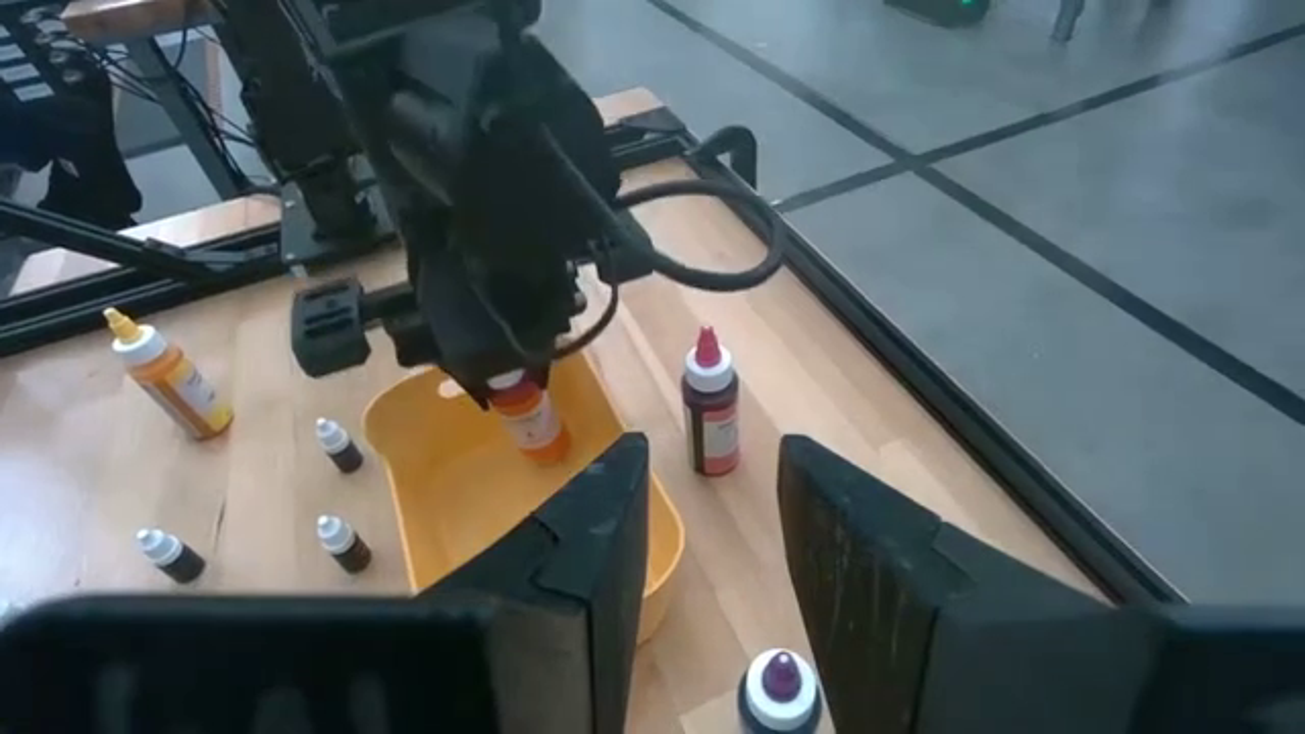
In the camera image, which one lacks the other on its left side: the white cap at pixel (x=160, y=547) or the red-topped bottle at pixel (x=708, y=386)?
[a] the white cap
[b] the red-topped bottle
[a] the white cap
Suppose the robot picks up the red-topped bottle at pixel (x=708, y=386), then the white cap at pixel (x=160, y=547). Which way does its hand move between the picks, right or left?
[a] right
[b] left
[b] left
